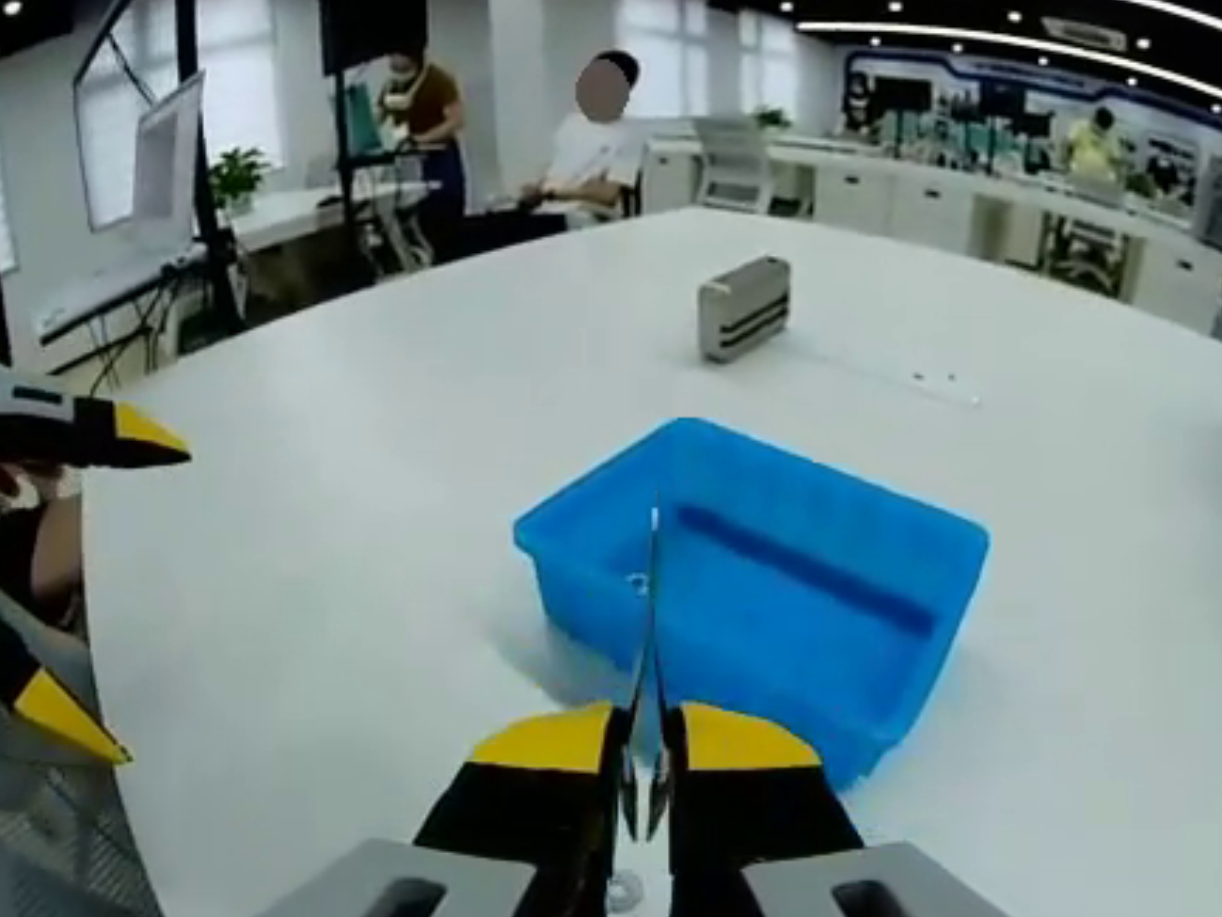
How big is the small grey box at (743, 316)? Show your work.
Actual size ≈ 7.6 cm
Edges: (743, 266), (743, 354)
Size in pixels = 354 − 266 = 88 px
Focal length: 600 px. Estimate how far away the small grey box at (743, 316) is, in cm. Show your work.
Distance = focal length × actual size / size in pixels = 600 × 7.6 / 88 = 51.8 cm
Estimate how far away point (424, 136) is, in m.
2.01
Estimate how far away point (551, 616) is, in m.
0.26
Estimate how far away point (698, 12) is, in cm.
453.8
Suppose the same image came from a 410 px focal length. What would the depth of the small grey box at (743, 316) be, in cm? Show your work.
Distance = focal length × actual size / size in pixels = 410 × 7.6 / 88 = 35.4 cm
